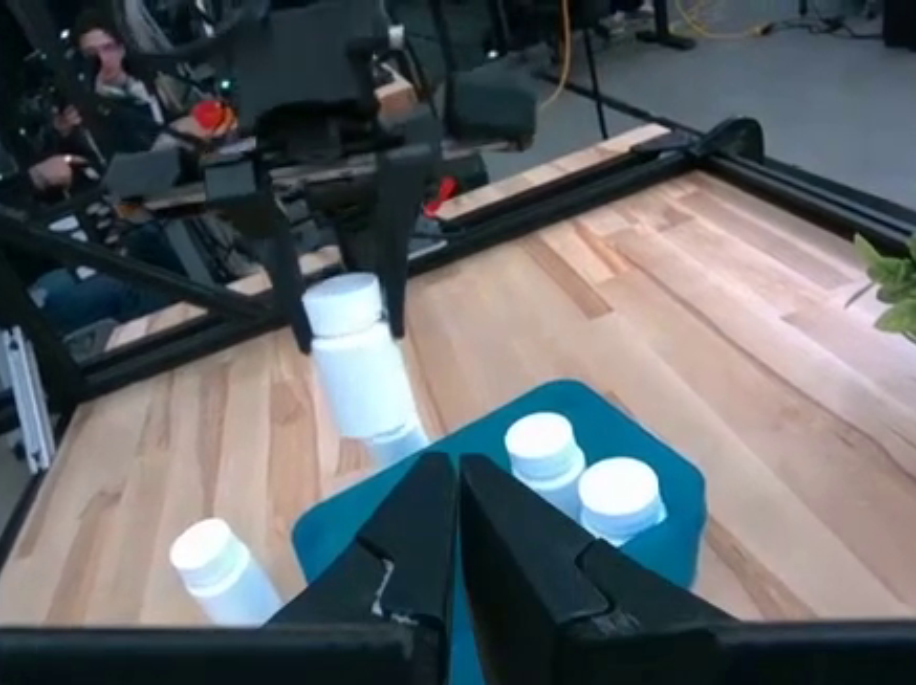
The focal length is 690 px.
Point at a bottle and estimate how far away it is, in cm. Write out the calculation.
Position in the image: (227, 583)
Opposite edges: (197, 598), (250, 556)
Size in the image = sqrt((250 - 197)**2 + (598 - 556)**2) = 68 px
Actual size ~ 3.6 cm
Depth = focal length * actual size / size in the image = 690 * 3.6 / 68 = 36.5 cm
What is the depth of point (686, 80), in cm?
359.0
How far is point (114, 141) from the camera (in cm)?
179.1
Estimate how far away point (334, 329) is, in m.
0.303
